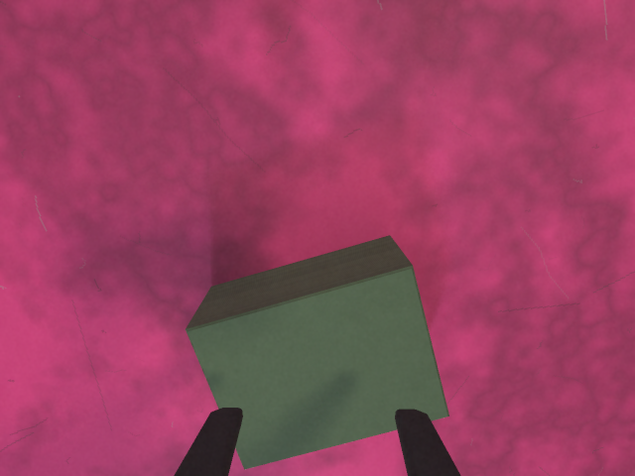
Q1. How far back from the lens is the block located at (318, 351)? Use a full sentence.
A1. The block located at (318, 351) appears at a camera distance of 0.125m.

Q2. How far back from the lens is the spot at pixel (608, 41)? Use a full sentence.
A2. The spot at pixel (608, 41) appears at a camera distance of 0.137m.

Q3. How far back from the lens is the spot at pixel (456, 217)? Use a full sentence.
A3. The spot at pixel (456, 217) appears at a camera distance of 0.151m.

Q4. How far back from the lens is the spot at pixel (111, 173)? Use a full sentence.
A4. The spot at pixel (111, 173) appears at a camera distance of 0.144m.

Q5. How far back from the lens is the spot at pixel (190, 29)? Use a full sentence.
A5. The spot at pixel (190, 29) appears at a camera distance of 0.133m.

